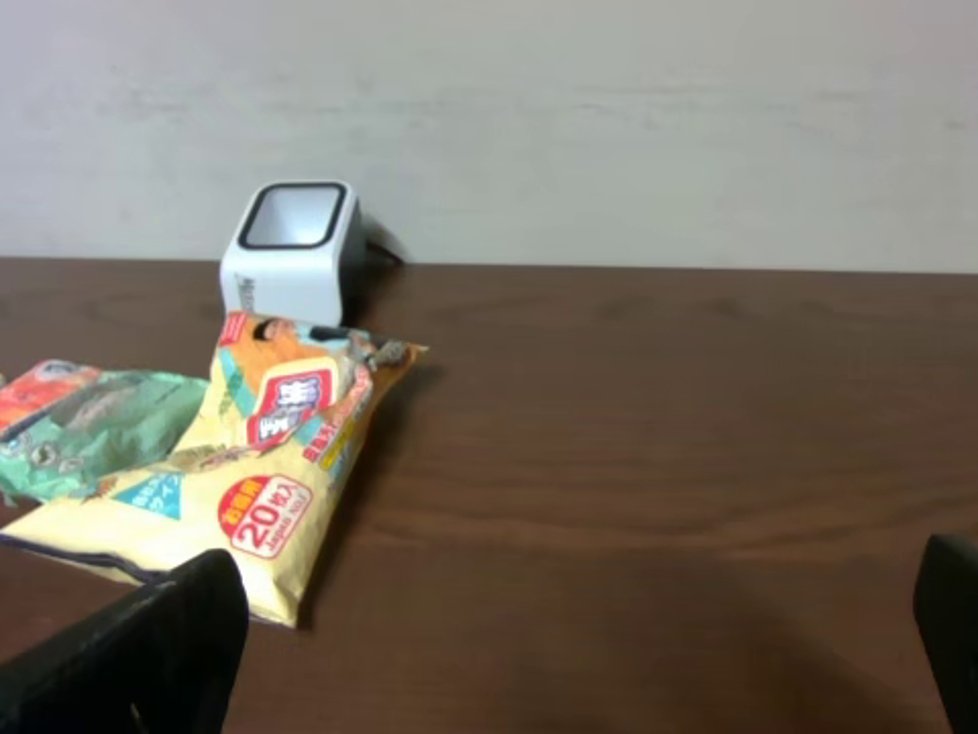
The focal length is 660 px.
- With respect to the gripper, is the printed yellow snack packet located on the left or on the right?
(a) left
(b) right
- (a) left
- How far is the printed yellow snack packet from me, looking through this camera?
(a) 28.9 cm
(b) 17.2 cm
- (a) 28.9 cm
